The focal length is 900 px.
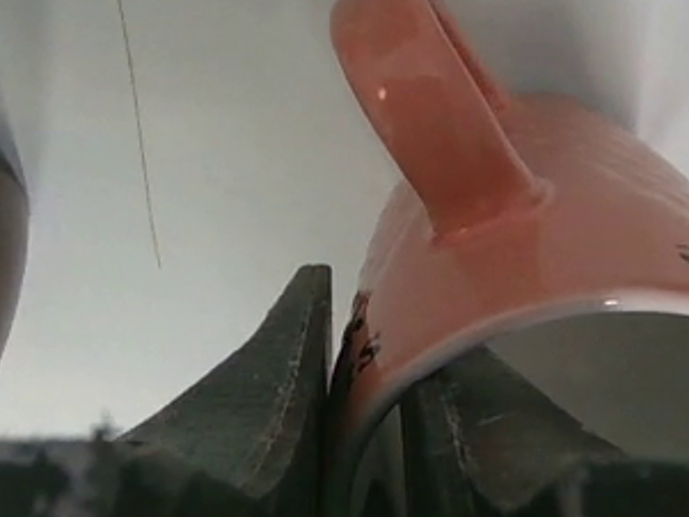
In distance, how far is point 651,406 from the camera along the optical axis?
146mm

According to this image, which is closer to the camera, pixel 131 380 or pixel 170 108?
pixel 170 108

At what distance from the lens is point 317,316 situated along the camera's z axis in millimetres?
122

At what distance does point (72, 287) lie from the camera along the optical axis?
0.680ft

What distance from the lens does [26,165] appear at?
19.0cm

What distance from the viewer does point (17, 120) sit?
185mm

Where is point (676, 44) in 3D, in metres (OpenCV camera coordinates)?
(0.063, -0.040, 0.164)

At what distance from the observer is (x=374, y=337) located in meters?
0.108

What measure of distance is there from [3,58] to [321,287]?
8.8cm

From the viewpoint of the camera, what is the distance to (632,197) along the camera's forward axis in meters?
0.115

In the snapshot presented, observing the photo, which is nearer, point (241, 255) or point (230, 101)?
point (230, 101)

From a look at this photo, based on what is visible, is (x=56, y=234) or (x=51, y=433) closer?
(x=56, y=234)

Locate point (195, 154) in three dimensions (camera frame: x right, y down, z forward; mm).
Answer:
(-31, -22, 186)

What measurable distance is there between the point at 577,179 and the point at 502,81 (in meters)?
0.058

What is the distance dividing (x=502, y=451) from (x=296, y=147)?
0.114 metres

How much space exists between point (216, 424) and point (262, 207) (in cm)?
10.8

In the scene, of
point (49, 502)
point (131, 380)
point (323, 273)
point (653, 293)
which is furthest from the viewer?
point (131, 380)

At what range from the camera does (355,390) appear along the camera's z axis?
4.13 inches

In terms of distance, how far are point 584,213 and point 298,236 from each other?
95 mm

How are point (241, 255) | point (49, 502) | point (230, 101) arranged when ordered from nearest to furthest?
point (49, 502) → point (230, 101) → point (241, 255)

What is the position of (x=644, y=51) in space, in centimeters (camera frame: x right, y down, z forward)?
(5.7, -3.9, 16.5)

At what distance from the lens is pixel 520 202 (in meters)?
0.109
